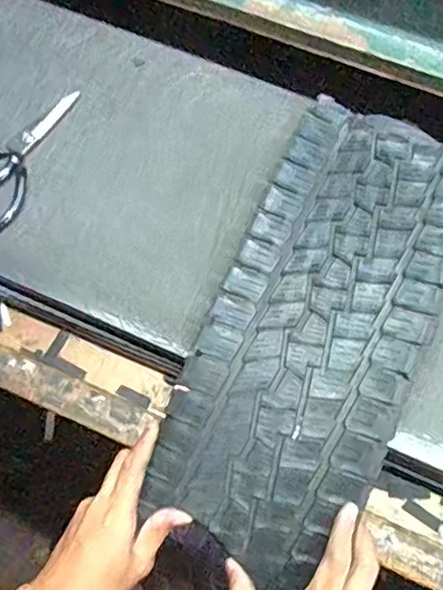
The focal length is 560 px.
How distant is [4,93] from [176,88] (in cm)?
18.2

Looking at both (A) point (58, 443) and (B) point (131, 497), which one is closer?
(B) point (131, 497)

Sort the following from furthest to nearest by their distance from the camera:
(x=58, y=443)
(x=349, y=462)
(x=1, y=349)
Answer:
(x=58, y=443) → (x=1, y=349) → (x=349, y=462)

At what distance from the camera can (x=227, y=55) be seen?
1.980 feet

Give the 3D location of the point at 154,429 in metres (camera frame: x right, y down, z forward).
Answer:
(-0.058, 0.118, 0.503)

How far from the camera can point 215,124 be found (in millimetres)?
589

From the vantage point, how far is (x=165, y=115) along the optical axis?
1.955ft

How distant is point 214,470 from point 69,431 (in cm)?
111.2

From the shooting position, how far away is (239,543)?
1.575 feet

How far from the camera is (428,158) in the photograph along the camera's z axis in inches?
20.34

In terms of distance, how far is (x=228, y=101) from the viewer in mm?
598

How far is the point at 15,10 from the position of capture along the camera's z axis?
2.128ft

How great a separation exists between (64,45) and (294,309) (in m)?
0.401

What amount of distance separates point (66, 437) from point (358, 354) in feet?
3.920

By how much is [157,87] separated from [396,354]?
0.376 m

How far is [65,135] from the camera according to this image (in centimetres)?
58.8

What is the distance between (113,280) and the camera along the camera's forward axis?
55.0cm

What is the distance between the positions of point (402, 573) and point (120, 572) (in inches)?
9.22

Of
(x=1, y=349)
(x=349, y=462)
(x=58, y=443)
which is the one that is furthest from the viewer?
(x=58, y=443)

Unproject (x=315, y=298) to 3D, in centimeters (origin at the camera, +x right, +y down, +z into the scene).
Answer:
(8.3, 0.3, 49.3)

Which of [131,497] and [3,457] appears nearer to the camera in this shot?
[131,497]

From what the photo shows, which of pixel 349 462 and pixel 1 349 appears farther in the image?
pixel 1 349

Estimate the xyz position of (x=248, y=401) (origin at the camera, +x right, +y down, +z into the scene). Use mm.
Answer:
(23, 91, 484)
